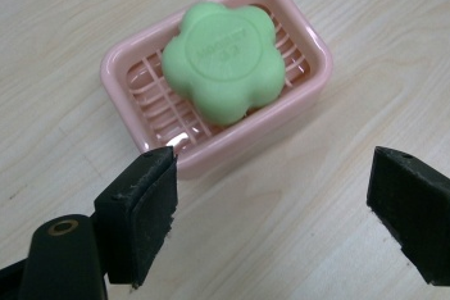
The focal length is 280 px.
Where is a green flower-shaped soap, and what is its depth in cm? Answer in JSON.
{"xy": [225, 59], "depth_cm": 13.7}
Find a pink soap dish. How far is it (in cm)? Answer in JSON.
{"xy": [310, 72], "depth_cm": 17.0}
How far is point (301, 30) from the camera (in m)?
0.167
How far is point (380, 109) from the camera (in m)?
0.190
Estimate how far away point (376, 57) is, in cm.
19.9
